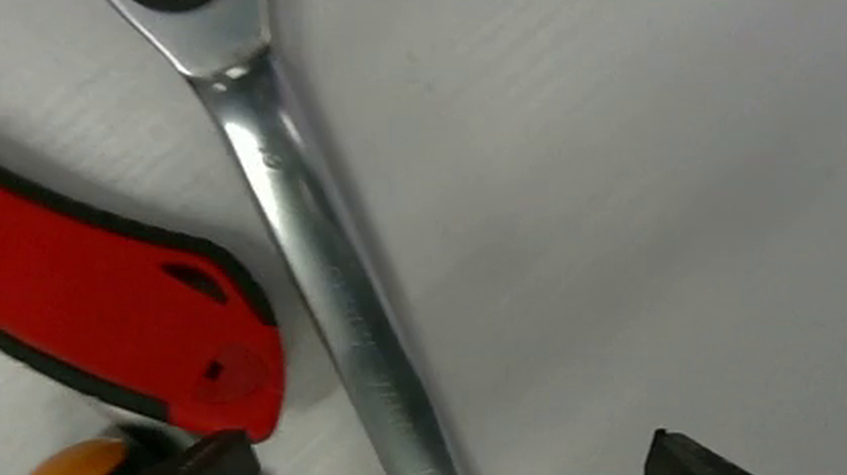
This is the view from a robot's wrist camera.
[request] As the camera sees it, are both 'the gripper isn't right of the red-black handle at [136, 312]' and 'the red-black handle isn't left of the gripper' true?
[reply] No.
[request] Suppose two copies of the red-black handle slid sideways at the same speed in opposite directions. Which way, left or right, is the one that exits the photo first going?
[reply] Left.
